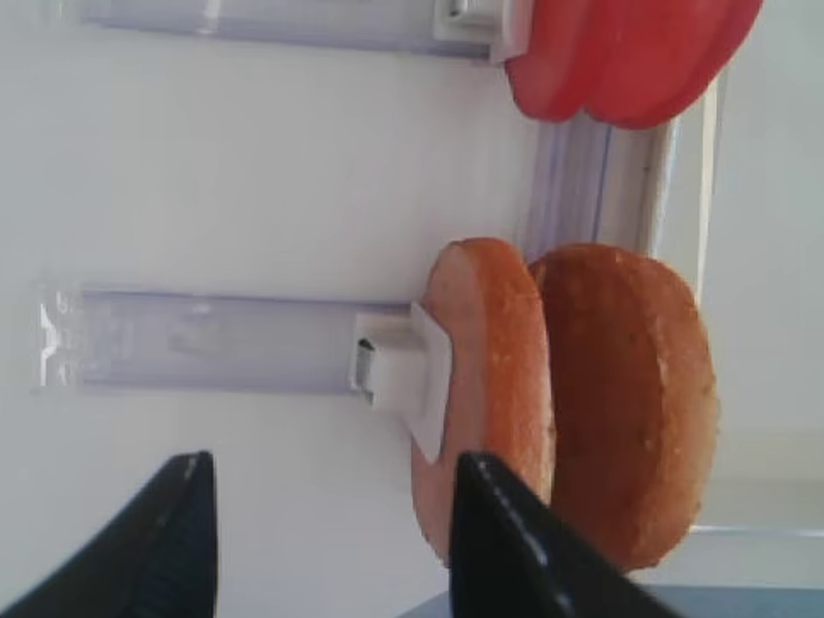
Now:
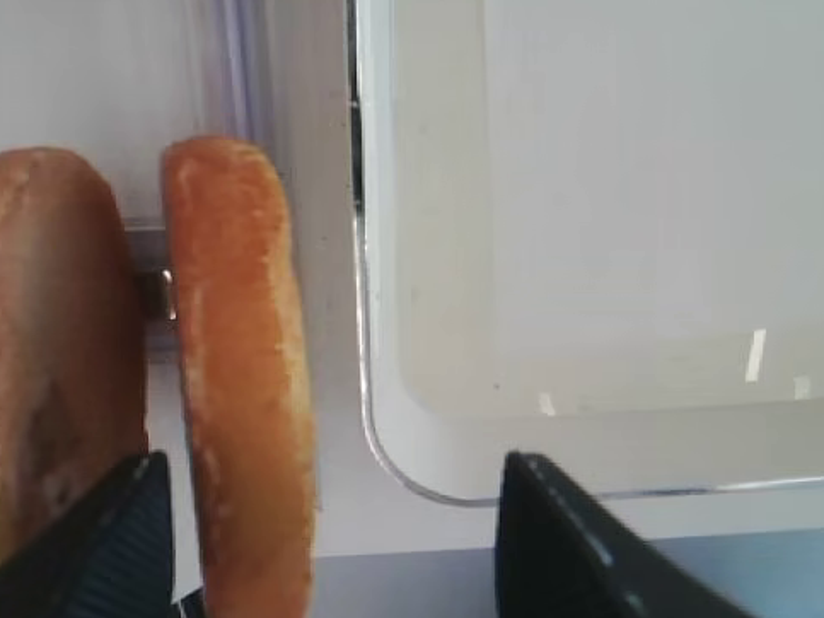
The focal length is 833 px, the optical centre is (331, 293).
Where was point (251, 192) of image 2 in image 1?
[660, 274]
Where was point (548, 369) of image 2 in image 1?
hidden
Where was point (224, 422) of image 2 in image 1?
[677, 395]
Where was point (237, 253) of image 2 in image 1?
[669, 305]
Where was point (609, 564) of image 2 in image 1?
on the gripper
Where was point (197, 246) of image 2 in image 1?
[642, 299]
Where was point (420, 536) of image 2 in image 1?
hidden
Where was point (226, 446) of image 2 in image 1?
[678, 409]
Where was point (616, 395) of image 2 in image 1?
[756, 465]
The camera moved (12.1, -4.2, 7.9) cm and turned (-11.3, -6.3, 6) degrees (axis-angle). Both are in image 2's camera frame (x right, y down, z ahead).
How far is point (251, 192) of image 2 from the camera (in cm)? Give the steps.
Same point in image 1: (660, 274)
Lens distortion: small
Corrected for the turn = (660, 274) rotated by (11.3, 6.3, -6) degrees = (770, 59)
Shift in x = 770 - 251 = 519 px
Pixels from centre = 770 - 331 = 439 px
Depth = (focal length * move right - pixels from centre * move ahead) / shift = (833 * 12.1 - 439 * 7.9) / 519 = (10079.3 - 3468.1) / 519 = 6611.2 / 519 = 12.7 cm
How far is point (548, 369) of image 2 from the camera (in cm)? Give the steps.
Same point in image 1: hidden, so can't triangulate
Depth by eye: about 22.2 cm
